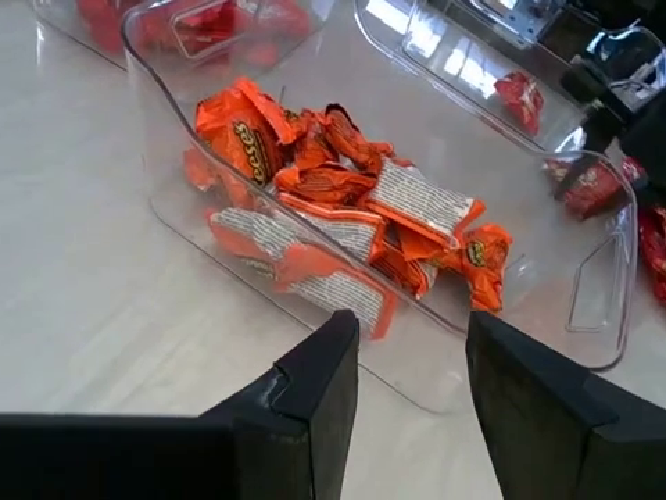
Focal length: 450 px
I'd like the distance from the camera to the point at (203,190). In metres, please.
Estimated at 0.244 metres.
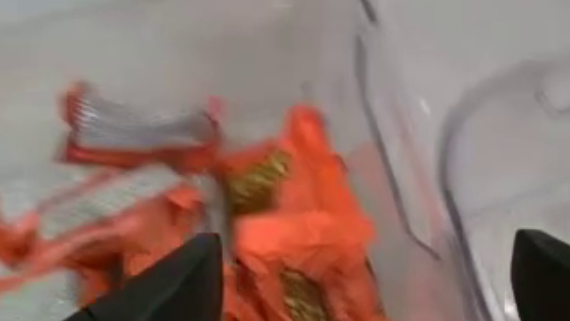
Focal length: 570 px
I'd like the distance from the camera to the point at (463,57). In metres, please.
Estimated at 0.284 metres.
